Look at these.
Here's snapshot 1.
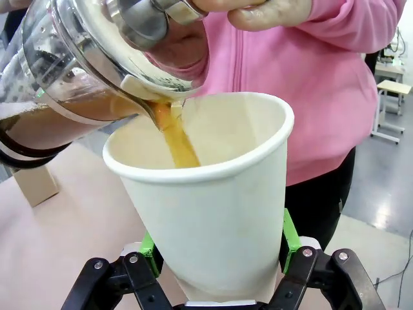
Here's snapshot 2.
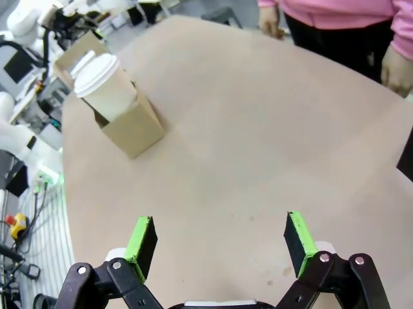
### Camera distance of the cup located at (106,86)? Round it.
Along the camera's viewing axis, the cup located at (106,86) is 32 centimeters out.

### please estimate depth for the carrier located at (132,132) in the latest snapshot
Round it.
The picture puts the carrier located at (132,132) in the latest snapshot at a depth of 40 centimeters.

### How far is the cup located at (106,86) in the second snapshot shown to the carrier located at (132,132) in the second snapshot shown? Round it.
Between the cup located at (106,86) in the second snapshot shown and the carrier located at (132,132) in the second snapshot shown, the distance is 10 centimeters.

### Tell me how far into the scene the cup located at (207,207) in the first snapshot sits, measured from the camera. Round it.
The depth at the cup located at (207,207) in the first snapshot is 7 centimeters.

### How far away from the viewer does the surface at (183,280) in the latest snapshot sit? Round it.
The surface at (183,280) in the latest snapshot has a depth from the camera of 27 centimeters.

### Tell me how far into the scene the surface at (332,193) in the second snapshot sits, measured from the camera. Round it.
The depth of the surface at (332,193) in the second snapshot is 25 centimeters.

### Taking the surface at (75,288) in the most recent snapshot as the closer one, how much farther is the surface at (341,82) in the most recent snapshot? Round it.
From the camera, the surface at (341,82) in the most recent snapshot is more distant than the surface at (75,288) in the most recent snapshot by 26 centimeters.

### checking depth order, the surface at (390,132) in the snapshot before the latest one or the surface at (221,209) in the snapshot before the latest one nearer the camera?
Comparing the surface at (390,132) in the snapshot before the latest one and the surface at (221,209) in the snapshot before the latest one, the smaller distance from the camera belongs to the surface at (221,209) in the snapshot before the latest one.

